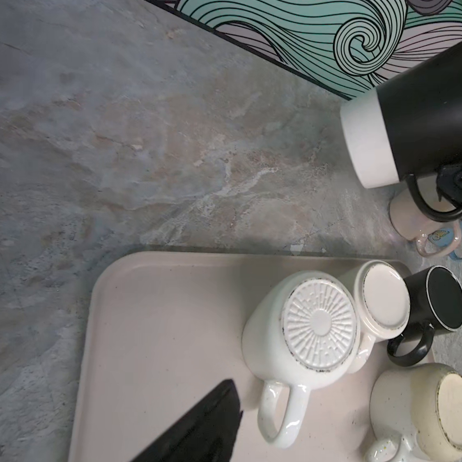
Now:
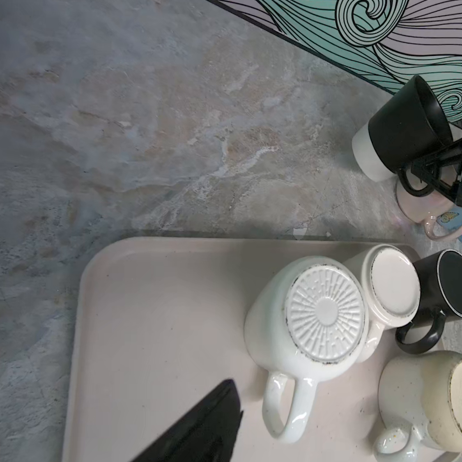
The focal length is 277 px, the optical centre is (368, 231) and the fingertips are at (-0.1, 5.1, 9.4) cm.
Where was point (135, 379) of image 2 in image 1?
[138, 385]
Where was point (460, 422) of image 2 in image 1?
[447, 431]
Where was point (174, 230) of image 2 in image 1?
[179, 245]
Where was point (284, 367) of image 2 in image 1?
[279, 374]
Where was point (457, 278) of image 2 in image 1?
[445, 293]
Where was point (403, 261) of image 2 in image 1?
[394, 276]
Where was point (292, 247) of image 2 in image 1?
[289, 262]
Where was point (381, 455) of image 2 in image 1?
out of view
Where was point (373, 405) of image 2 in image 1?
[364, 417]
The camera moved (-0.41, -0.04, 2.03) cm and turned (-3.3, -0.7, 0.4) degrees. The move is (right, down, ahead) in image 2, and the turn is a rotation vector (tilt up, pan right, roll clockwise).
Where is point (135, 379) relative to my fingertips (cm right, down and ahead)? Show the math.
In image 1: (138, 385)
Lens distortion: small
With the camera's turn undone = (138, 385) rotated by (3.3, 0.7, -0.4) degrees = (151, 365)
Shift in x = 151 - 135 = 16 px
Pixels from centre = 151 - 368 = -217 px
Depth = (focal length * move right - pixels from centre * move ahead) / shift = (277 * (-0.41) - (-217) * 2.03) / 16 = (-113.57 - (-440.51)) / 16 = 326.94 / 16 = 20.4 cm
Right of the camera: about -17.2 cm
Down from the camera: about 10.1 cm
Offset = (right, down, depth) - fingertips = (-17.2, 10.1, 20.4) - (-0.1, 5.1, 9.4) = (-17.1, 5.0, 11.0) cm
Would closing now pinch that exact spot? no
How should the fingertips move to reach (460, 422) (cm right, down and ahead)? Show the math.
In image 1: (447, 431)
Lens distortion: small
With the camera's turn undone = (447, 431) rotated by (3.3, 0.7, -0.4) degrees = (449, 408)
Shift in y = 408 - 422 = -14 px
Pixels from centre = 408 - 231 = 177 px
Depth = (focal length * move down - pixels from centre * move ahead) / shift = (277 * (-0.04) - 177 * 2.03) / (-14) = (-11.08 - 359.31) / (-14) = -370.39 / (-14) = 26.5 cm
Right of the camera: about 8.7 cm
Down from the camera: about 17.1 cm
Offset = (right, down, depth) - fingertips = (8.7, 17.1, 26.5) - (-0.1, 5.1, 9.4) = (8.8, 12.0, 17.1) cm
Would closing now pinch that exact spot? no
